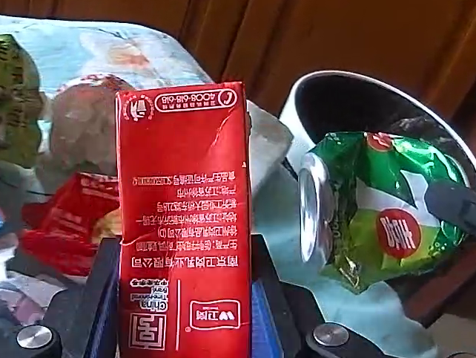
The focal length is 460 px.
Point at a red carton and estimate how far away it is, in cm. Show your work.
Position in the image: (181, 139)
Edge pixels: (121, 258), (248, 257)
Size in the image = √((248 - 121)² + (258 - 257)²) = 127 px
Physical size ≈ 2.9 cm
Depth = focal length · physical size / size in the image = 460 · 2.9 / 127 = 10.5 cm
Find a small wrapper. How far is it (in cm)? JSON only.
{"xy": [362, 186], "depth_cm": 21.3}
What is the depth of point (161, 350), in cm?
9.6
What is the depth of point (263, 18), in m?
0.828
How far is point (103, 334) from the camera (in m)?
0.083
